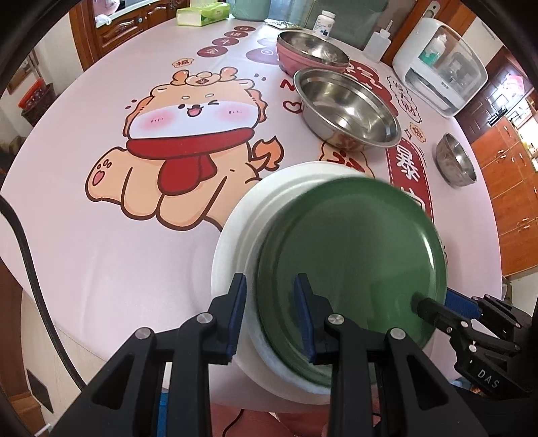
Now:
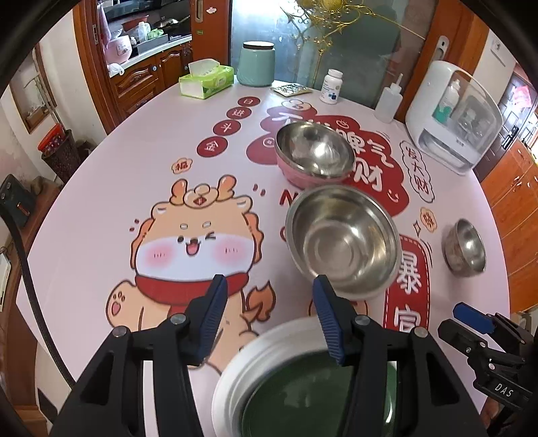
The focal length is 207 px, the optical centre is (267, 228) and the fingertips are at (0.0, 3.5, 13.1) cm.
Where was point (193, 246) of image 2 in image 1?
[195, 110]
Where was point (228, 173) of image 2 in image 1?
[229, 66]
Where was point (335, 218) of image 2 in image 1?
[334, 100]
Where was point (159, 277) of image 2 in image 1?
[154, 137]
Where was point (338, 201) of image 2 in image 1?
[337, 86]
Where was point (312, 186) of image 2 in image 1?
[314, 67]
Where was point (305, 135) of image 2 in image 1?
[303, 42]
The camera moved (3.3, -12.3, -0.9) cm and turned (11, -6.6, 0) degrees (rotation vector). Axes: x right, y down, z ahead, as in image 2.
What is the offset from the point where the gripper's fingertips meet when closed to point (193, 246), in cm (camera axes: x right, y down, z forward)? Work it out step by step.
Match in image 1: (195, 110)
Lens distortion: too large to triangulate
Estimated depth ≈ 25.2 cm
Right of the camera ≈ -9.5 cm
Down from the camera ≈ 2.4 cm
From the fingertips = (right, down, depth) - fingertips = (-9.5, 2.4, 25.2) - (0.0, 3.5, 13.1) = (-9.5, -1.1, 12.1) cm
Would the fingertips close on that exact spot? no
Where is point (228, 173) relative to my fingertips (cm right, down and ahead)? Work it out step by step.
Match in image 1: (229, 66)
Lens distortion: too large to triangulate
Estimated depth ≈ 31.8 cm
Right of the camera ≈ -6.3 cm
Down from the camera ≈ -8.7 cm
From the fingertips = (right, down, depth) - fingertips = (-6.3, -8.7, 31.8) - (0.0, 3.5, 13.1) = (-6.3, -12.2, 18.7) cm
Would the fingertips close on that exact spot? no
